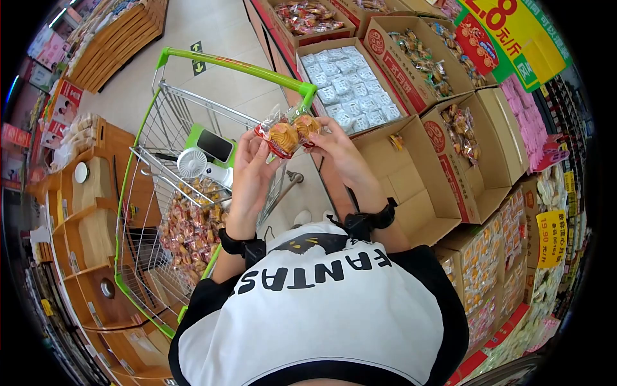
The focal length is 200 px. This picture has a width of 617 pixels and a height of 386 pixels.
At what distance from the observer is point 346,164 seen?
0.277 metres

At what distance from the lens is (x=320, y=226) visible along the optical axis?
1.491ft

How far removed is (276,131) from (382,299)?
0.829 feet

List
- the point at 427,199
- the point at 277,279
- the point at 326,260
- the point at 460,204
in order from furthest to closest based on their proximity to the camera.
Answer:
the point at 427,199, the point at 460,204, the point at 326,260, the point at 277,279

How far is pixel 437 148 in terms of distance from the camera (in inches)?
19.80

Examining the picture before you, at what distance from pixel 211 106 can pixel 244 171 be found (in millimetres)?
373

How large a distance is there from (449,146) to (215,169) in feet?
2.318

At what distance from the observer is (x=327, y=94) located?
60.0 centimetres

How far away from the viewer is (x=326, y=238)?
0.337 metres

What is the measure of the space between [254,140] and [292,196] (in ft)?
3.474

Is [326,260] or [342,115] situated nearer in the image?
[326,260]

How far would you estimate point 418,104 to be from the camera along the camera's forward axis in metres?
0.529

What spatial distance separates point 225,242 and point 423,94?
0.660 meters

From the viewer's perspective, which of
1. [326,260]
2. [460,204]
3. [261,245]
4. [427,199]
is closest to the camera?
[326,260]

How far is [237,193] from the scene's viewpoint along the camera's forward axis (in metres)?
0.274

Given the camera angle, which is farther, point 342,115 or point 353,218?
point 342,115

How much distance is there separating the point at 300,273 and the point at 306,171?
111.2 centimetres

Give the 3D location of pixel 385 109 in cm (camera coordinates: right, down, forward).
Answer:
(29.3, -25.0, 59.0)

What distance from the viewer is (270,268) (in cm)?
24.0

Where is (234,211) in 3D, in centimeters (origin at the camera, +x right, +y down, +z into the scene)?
(-9.6, 4.2, 28.3)

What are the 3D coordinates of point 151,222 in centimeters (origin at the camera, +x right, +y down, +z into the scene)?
(-114.3, 30.6, 119.9)

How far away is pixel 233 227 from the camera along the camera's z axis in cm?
29.2
